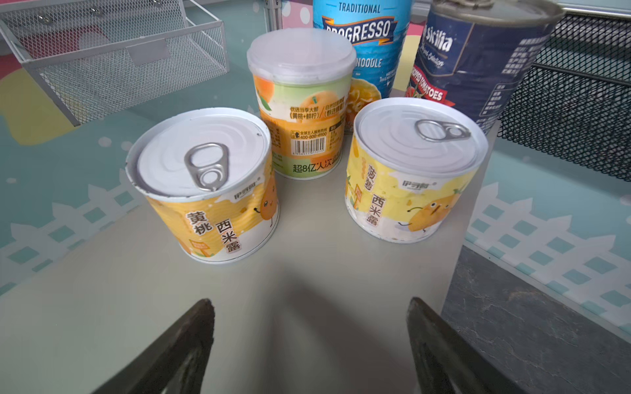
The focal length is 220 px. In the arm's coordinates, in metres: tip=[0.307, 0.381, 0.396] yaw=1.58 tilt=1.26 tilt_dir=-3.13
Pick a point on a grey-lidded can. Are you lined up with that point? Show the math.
Grey-lidded can: at (483, 41)
Spot straight below the gripper: (307, 336)
Error right in the picture ≈ 0.103 m
Error up in the picture ≈ 0.116 m
Picture right, in the arm's axes = (cos(yaw), sin(yaw)) = (cos(1.58), sin(1.58)) = (-0.009, 1.000)
Picture up, in the arm's axes = (-sin(yaw), cos(yaw)) = (-1.000, -0.009)
Move = error right * picture right + error up * picture up = 0.103 * (-0.009, 1.000) + 0.116 * (-1.000, -0.009) = (-0.117, 0.102) m
Goal = tip + move = (0.307, 0.381) + (-0.117, 0.102) = (0.190, 0.483) m
Length of the move = sqrt((-0.117)^2 + 0.102^2) = 0.155 m
Lined up (within 0.02 m)? 0.155 >= 0.02, so no
